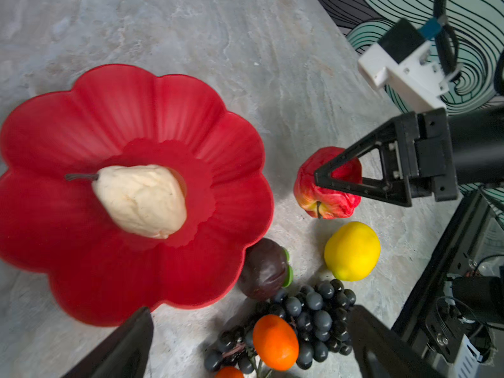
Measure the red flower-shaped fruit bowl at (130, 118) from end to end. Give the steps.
True span ≈ 24.6 cm
Opposite edges: (22, 103), (236, 280)
Span in pixels = √((236 − 22)² + (280 − 103)²) = 278 px
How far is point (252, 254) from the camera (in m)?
0.225
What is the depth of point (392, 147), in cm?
17.3
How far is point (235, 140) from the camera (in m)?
0.284
